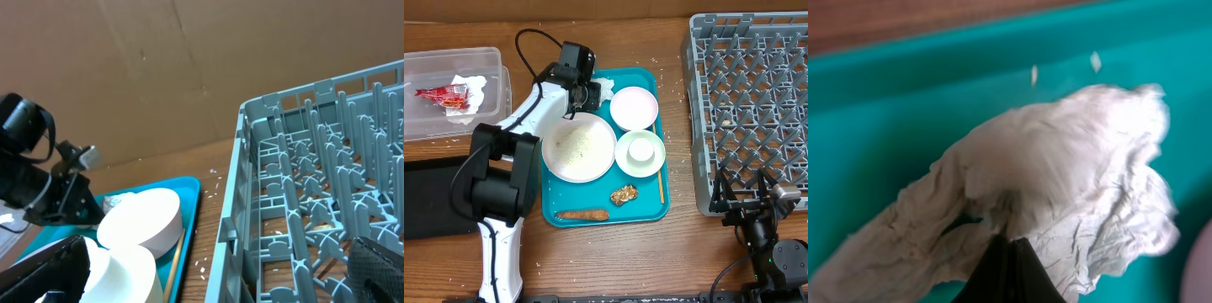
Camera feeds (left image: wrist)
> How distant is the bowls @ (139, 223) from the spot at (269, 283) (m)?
0.180 m.
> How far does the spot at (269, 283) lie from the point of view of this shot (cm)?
28.2 cm.
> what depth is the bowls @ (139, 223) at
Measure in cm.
36.9 cm.
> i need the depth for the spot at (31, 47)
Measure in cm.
61.6 cm.
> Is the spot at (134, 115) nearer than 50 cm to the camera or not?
No.
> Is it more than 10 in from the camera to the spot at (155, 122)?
Yes.
